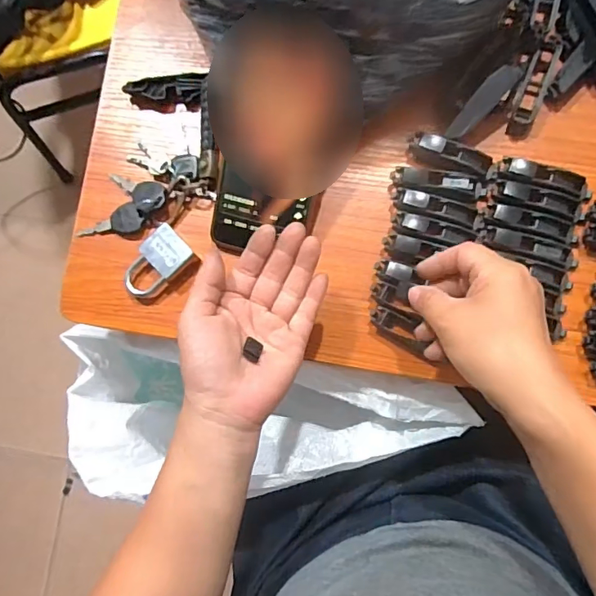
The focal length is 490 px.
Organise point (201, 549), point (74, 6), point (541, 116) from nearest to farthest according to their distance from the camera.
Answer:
point (201, 549) < point (541, 116) < point (74, 6)

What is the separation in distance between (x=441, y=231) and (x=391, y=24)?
0.15 meters

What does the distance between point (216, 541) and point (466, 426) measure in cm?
23.0

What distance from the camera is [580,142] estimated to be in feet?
1.32

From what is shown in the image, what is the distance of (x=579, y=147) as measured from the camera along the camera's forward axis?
0.40 m

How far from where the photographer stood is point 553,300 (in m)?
0.38

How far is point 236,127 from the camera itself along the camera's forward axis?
1.230 feet

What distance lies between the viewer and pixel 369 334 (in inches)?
15.47

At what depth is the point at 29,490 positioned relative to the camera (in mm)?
1133

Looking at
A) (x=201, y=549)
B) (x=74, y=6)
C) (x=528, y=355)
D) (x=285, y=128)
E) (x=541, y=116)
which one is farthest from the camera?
(x=74, y=6)

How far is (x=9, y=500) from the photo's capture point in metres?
1.12

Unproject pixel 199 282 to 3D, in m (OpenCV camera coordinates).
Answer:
(-0.065, -0.009, 0.324)

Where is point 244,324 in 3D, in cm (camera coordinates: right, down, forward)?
(-3.7, 1.9, 33.8)

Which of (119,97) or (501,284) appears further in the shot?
(119,97)

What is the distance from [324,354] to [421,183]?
0.16 metres

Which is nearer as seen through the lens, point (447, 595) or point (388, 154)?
point (447, 595)

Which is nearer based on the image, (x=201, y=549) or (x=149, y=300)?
(x=201, y=549)

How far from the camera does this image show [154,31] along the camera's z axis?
45.8 cm

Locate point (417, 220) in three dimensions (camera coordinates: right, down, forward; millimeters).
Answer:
(99, -63, 410)

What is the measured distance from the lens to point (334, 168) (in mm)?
381

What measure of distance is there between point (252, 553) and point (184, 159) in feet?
1.18

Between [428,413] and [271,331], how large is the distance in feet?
0.55

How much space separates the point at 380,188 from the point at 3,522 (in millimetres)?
1205
